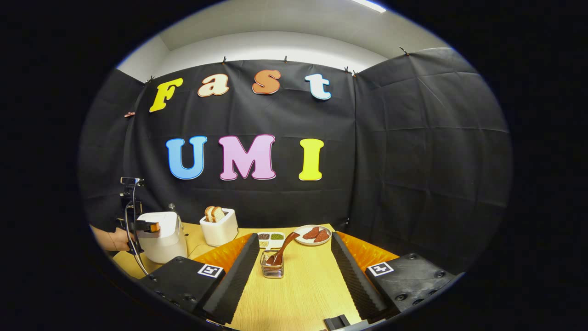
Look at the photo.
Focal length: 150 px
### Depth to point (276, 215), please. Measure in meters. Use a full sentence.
The z-distance from the camera to point (276, 215) is 0.923 meters.

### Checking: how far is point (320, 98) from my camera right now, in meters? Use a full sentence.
Looking through the camera, point (320, 98) is about 0.938 meters away.

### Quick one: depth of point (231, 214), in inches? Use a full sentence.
Point (231, 214) is at a depth of 26.5 inches.

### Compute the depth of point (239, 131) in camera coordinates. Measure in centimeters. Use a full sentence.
Relative to the camera, point (239, 131) sits at a depth of 86.5 centimeters.

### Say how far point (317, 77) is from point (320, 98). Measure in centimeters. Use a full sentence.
Point (317, 77) and point (320, 98) sit about 23.1 centimeters from each other.

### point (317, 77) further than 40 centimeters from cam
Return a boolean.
true

